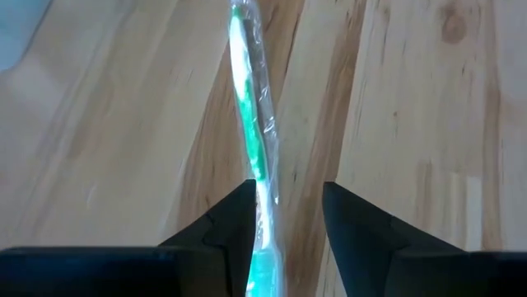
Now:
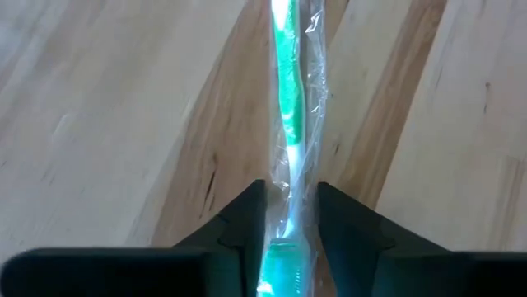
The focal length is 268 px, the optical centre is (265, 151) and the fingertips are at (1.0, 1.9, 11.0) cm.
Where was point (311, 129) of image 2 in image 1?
[271, 168]
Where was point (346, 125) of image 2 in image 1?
[298, 160]
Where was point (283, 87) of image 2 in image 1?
[248, 141]
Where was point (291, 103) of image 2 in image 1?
[255, 152]
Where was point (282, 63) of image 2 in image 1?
[246, 124]
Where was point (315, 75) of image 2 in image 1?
[269, 131]
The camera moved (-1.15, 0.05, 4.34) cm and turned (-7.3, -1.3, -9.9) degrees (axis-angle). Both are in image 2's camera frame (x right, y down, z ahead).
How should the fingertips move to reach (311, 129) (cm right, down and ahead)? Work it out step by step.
Match in image 1: (271, 168)
Lens distortion: small
Without the rotation = (271, 168) rotated by (7.3, 1.3, 9.9) degrees = (277, 135)
Shift in x = 277 - 311 = -34 px
Pixels from centre = 277 - 265 = 12 px
Depth = (focal length * move right - pixels from centre * move ahead) / shift = (268 * (-1.15) - 12 * 4.34) / (-34) = (-308.2 - 52.08) / (-34) = -360.28 / (-34) = 10.6 cm
Right of the camera = (x - centre x) * depth / focal length = (311 - 265) * 10.6 / 268 = 1.8 cm
Down from the camera = (y - centre y) * depth / focal length = (129 - 151) * 10.6 / 268 = -0.9 cm
From the fingertips = (right, down, depth) - fingertips = (1.8, -0.9, 10.6) - (1.0, 1.9, 11.0) = (0.8, -2.8, -0.4) cm
If I closed now, would that point be between the fingertips? no
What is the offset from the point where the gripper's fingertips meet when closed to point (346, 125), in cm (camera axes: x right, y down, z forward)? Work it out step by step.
Match in image 1: (298, 160)
Lens distortion: small
Without the rotation = (298, 160) rotated by (7.3, 1.3, 9.9) degrees = (305, 132)
Shift in x = 305 - 346 = -41 px
Pixels from centre = 305 - 265 = 40 px
Depth = (focal length * move right - pixels from centre * move ahead) / shift = (268 * (-1.15) - 40 * 4.34) / (-41) = (-308.2 - 173.6) / (-41) = -481.8 / (-41) = 11.8 cm
Right of the camera = (x - centre x) * depth / focal length = (346 - 265) * 11.8 / 268 = 3.6 cm
Down from the camera = (y - centre y) * depth / focal length = (125 - 151) * 11.8 / 268 = -1.1 cm
From the fingertips = (right, down, depth) - fingertips = (3.6, -1.1, 11.8) - (1.0, 1.9, 11.0) = (2.6, -3.0, 0.8) cm
If I closed now, would that point be between the fingertips? no
